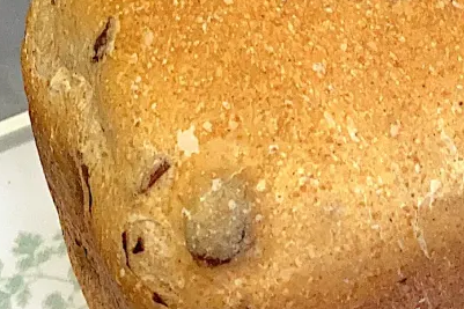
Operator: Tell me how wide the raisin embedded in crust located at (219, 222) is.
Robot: 1.5 centimeters
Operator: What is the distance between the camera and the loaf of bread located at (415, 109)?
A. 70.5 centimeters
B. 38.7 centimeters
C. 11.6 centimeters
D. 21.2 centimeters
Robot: B
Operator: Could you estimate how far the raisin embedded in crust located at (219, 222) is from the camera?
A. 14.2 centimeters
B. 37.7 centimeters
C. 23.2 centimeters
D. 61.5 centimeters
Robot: B
